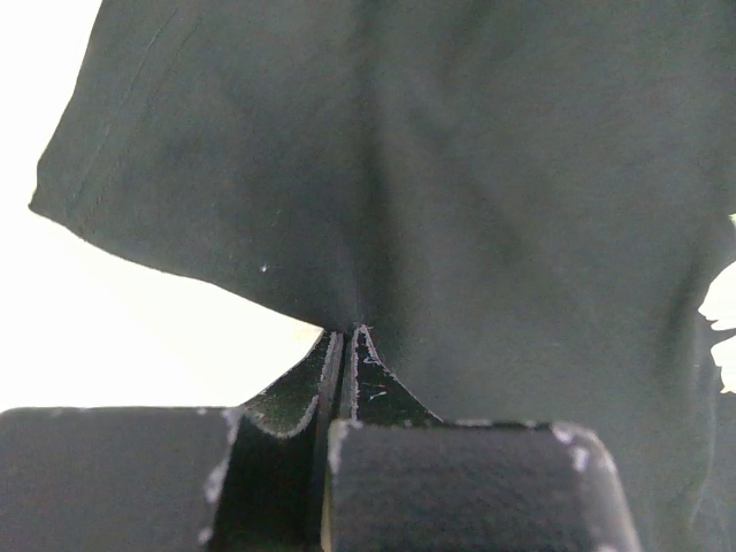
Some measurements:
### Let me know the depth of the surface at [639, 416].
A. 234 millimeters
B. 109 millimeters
A. 234 millimeters

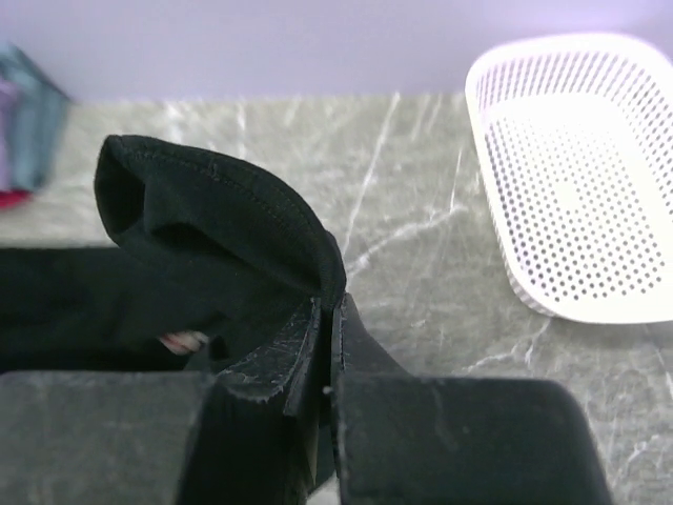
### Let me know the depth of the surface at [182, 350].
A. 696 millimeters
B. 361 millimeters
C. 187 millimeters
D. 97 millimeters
B. 361 millimeters

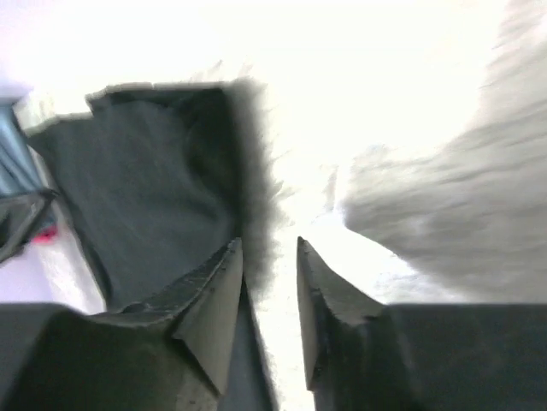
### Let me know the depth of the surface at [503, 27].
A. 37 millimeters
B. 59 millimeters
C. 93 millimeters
C. 93 millimeters

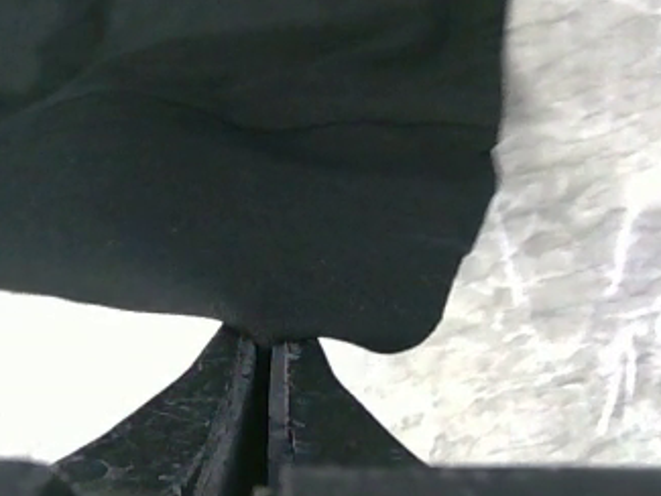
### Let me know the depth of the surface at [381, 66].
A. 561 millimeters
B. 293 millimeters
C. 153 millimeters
B. 293 millimeters

